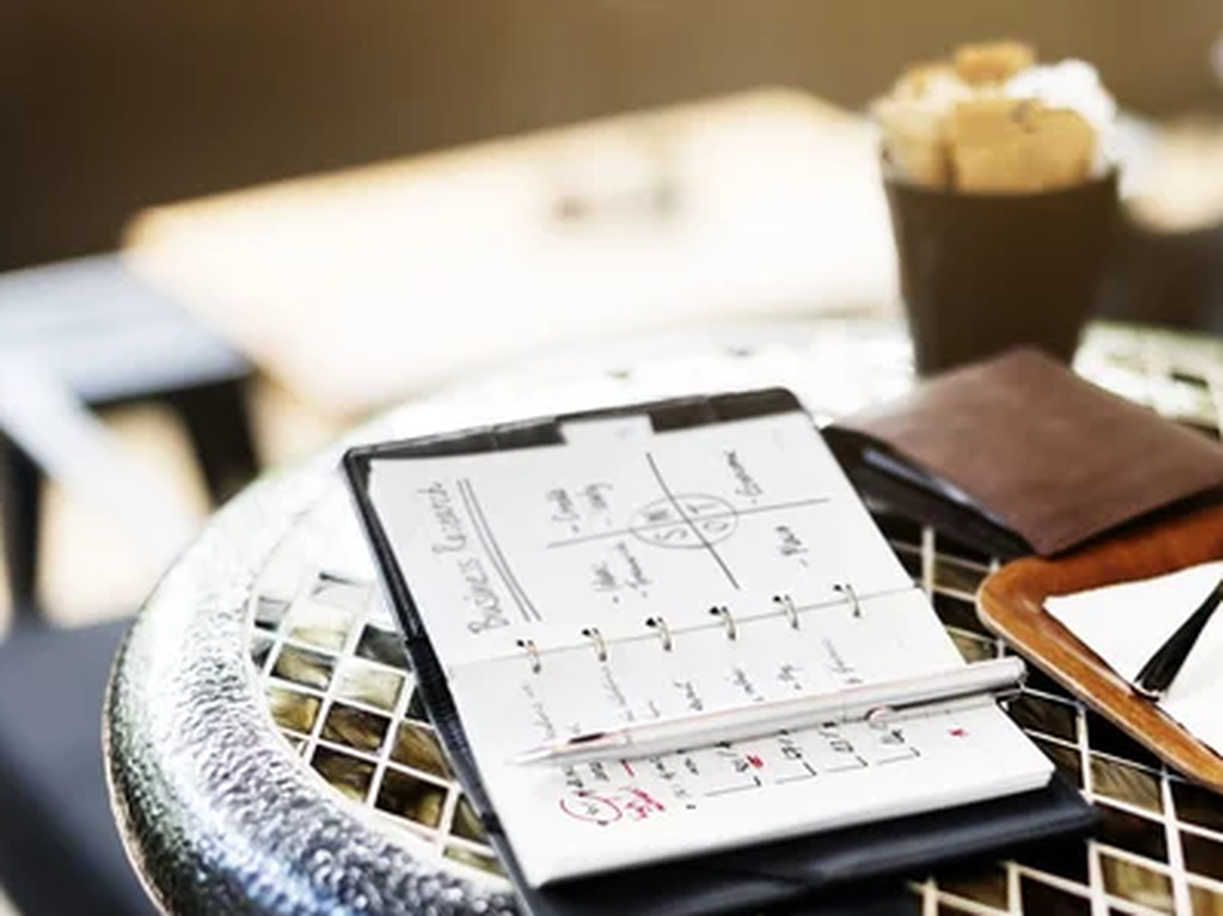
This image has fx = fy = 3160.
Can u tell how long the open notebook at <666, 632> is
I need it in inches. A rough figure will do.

around 8 inches

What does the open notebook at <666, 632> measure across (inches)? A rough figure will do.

around 6 inches

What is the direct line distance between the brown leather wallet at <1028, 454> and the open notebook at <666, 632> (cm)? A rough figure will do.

around 14 centimetres

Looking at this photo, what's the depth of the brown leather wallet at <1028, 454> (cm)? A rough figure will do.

around 94 centimetres

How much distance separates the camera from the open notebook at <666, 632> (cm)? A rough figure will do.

around 85 centimetres

